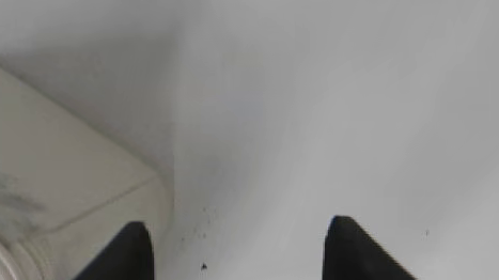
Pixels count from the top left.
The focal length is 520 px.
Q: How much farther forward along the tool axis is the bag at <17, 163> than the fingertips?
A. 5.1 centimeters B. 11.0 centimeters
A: B
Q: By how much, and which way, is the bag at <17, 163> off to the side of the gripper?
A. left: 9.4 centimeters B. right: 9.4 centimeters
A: A
